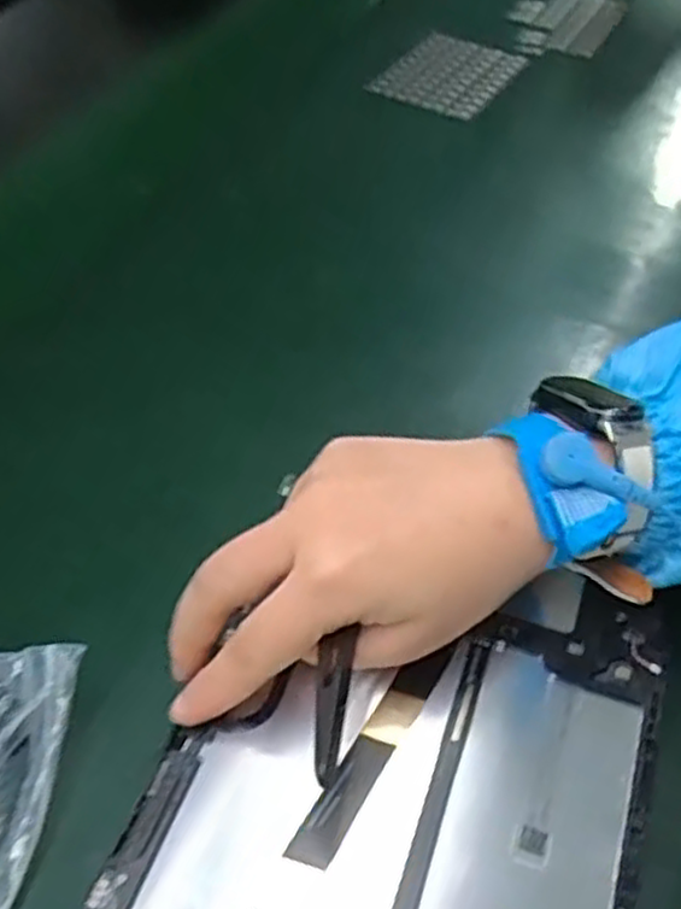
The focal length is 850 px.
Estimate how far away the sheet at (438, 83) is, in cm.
60.1
